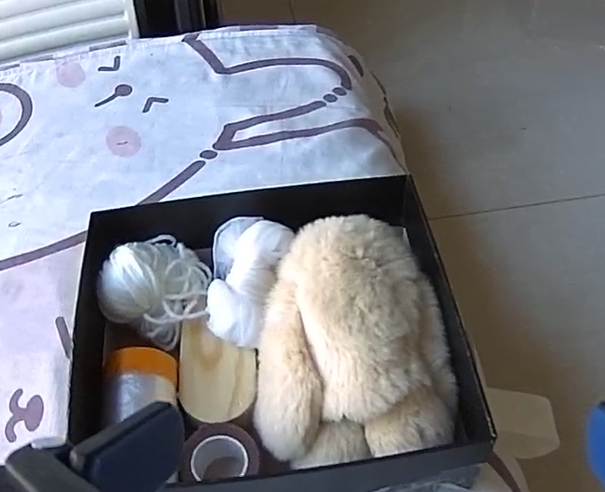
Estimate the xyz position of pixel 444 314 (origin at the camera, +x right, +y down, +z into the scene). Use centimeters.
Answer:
(7.4, 3.6, 32.1)

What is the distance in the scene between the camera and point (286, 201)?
38.1 cm

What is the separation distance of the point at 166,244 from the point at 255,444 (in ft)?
0.462

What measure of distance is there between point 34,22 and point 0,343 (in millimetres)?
370

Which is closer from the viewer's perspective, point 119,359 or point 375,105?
point 119,359

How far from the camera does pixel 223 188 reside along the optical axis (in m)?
0.471

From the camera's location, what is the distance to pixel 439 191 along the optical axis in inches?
27.81

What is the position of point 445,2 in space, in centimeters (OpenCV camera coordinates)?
(24.0, -42.7, 102.1)

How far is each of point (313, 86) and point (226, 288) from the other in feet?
0.910

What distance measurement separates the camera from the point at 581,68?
872 mm

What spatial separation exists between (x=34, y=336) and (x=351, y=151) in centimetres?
27.7

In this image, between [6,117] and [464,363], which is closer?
[464,363]

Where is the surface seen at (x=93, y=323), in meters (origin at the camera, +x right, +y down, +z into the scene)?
(-0.118, 0.042, 0.337)

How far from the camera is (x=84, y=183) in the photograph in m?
0.492

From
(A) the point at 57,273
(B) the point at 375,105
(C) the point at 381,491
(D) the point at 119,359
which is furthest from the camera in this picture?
(B) the point at 375,105

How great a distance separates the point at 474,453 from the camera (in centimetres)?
27.0

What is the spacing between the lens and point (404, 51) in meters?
0.914

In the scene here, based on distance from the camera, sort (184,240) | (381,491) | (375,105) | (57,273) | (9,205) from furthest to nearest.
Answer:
(375,105) → (9,205) → (57,273) → (184,240) → (381,491)

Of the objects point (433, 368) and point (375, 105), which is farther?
point (375, 105)

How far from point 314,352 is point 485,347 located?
12.35 inches

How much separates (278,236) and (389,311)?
0.265 feet

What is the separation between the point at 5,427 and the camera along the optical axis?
1.150ft

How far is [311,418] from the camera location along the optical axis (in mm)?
296
